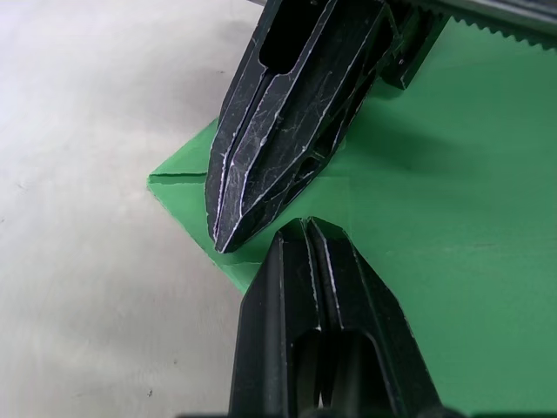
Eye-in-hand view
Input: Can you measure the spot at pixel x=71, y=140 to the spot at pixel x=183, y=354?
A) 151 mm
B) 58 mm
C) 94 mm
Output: C)
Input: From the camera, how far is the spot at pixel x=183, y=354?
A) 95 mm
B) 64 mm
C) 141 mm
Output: A)
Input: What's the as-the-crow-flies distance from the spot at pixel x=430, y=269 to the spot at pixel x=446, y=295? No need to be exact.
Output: 8 mm
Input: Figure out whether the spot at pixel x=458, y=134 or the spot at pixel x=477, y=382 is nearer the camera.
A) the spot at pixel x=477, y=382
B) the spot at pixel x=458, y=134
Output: A)
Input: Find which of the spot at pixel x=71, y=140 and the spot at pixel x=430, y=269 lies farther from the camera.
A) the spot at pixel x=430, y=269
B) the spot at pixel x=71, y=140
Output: B)
